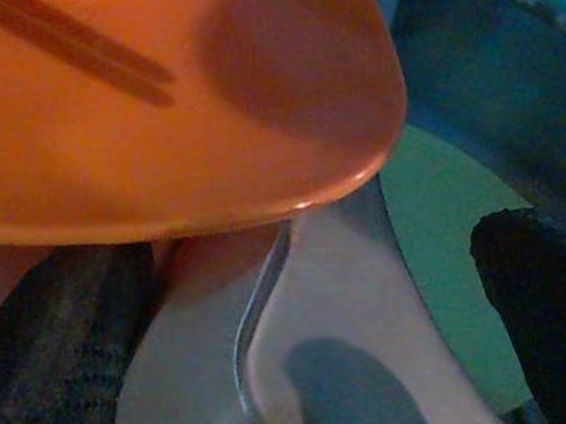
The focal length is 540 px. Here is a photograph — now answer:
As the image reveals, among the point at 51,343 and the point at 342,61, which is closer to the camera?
the point at 51,343

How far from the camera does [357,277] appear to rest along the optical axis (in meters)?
0.113

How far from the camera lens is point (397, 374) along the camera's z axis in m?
0.105

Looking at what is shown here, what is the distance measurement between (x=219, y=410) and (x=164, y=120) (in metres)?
0.055

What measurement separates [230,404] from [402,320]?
0.044m

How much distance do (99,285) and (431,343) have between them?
0.073 m

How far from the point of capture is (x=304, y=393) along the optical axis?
0.304 ft

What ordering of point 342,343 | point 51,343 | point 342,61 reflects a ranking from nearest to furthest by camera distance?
point 51,343 < point 342,343 < point 342,61

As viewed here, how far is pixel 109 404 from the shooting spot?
0.248 ft

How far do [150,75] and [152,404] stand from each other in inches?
2.64

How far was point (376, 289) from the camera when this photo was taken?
0.114 metres

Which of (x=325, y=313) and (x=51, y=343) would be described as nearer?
(x=51, y=343)

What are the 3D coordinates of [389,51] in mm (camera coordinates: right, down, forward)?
(30, -45, 148)

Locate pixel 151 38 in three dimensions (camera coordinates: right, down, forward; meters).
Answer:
(-0.030, -0.040, 0.121)

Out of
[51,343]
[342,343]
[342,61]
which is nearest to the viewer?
[51,343]

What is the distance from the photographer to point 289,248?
0.106 meters

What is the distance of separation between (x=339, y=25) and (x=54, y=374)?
0.404 ft

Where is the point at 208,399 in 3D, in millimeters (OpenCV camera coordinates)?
(-12, 30, 86)

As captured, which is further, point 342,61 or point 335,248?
point 342,61

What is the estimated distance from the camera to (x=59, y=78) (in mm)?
100

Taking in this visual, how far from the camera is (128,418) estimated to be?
8.0cm

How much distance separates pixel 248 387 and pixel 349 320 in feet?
0.087

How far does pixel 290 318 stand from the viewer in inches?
3.89
